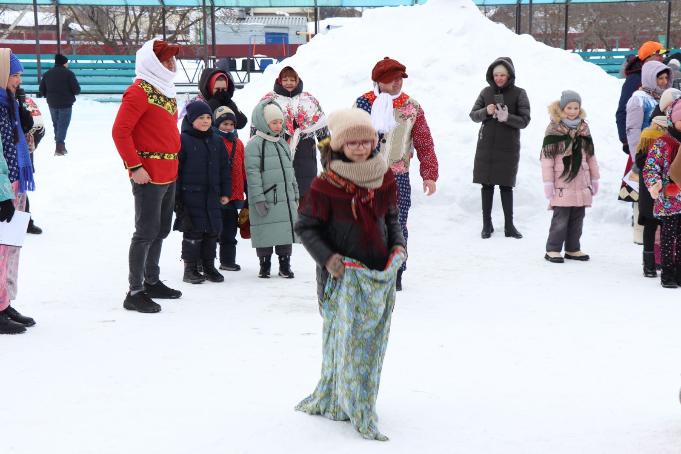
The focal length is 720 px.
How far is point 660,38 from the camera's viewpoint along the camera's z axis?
108ft

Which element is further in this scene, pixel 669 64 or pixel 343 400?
pixel 669 64

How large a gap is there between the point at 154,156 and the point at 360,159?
2.46 metres

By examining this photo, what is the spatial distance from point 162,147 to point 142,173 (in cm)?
27

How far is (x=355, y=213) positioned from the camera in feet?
10.3

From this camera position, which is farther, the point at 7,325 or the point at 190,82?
the point at 190,82

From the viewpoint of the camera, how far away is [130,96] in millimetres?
5004

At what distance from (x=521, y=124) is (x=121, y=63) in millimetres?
14059

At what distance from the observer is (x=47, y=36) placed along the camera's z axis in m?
38.6

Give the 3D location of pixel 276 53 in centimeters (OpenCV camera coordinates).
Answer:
(-306, -836, 3453)

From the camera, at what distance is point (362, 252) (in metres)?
3.16

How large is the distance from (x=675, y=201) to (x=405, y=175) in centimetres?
233

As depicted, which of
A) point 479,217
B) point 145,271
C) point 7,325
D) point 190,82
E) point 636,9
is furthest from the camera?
point 636,9

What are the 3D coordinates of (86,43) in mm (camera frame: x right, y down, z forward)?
(-9933, -7173, 28047)

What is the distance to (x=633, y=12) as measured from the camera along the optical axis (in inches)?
1341

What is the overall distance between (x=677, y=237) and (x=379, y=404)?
12.9 feet

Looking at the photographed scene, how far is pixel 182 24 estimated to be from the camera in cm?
2759

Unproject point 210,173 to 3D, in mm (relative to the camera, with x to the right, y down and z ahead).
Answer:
(-1131, -462, 6266)

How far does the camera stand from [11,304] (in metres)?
5.46

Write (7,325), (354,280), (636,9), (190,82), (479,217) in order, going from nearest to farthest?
(354,280), (7,325), (479,217), (190,82), (636,9)

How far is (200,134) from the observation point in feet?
20.4

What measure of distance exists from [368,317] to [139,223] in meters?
2.70

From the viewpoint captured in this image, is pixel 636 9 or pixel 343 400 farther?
pixel 636 9
